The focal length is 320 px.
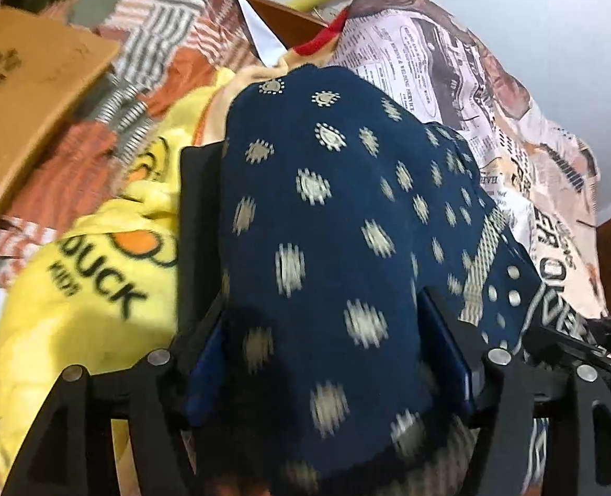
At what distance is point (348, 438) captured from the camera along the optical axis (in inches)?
2.83

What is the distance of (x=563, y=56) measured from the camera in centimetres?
81.8

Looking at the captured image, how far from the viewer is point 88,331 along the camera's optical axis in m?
0.139

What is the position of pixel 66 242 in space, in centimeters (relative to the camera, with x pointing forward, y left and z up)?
(17.5, 16.4, -0.1)

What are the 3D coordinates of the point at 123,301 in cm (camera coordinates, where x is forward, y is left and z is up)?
(15.4, 10.0, -3.2)

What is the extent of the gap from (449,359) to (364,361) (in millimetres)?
24

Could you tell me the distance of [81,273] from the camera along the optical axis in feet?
0.523

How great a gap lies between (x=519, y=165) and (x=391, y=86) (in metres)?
0.203

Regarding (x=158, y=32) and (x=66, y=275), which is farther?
(x=158, y=32)

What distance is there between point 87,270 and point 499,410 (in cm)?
20.4

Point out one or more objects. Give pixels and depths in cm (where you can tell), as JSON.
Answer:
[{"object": "black garment", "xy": [197, 199]}, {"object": "yellow duck-print cloth", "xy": [85, 293], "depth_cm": 15.1}]

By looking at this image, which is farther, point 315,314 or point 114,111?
point 114,111

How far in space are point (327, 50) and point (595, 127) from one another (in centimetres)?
163.6

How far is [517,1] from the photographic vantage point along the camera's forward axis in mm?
704

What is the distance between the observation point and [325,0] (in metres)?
0.865

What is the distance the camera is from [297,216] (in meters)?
0.090

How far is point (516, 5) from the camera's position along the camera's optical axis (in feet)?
2.358
